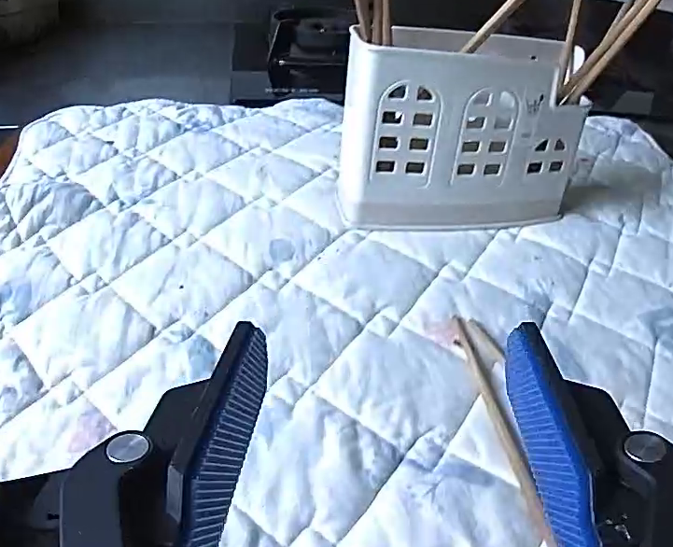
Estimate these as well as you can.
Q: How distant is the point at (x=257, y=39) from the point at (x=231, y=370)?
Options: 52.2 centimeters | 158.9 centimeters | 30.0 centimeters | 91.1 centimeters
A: 91.1 centimeters
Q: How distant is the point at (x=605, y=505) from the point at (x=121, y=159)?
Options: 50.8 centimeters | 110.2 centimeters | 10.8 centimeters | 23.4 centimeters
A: 50.8 centimeters
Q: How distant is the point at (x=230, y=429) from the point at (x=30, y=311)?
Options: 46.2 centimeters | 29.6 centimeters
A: 29.6 centimeters
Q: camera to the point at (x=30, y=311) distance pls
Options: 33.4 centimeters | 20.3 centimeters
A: 33.4 centimeters
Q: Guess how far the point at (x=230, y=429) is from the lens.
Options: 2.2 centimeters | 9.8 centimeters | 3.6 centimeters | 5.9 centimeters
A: 9.8 centimeters
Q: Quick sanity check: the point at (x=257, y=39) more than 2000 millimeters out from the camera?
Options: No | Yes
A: No
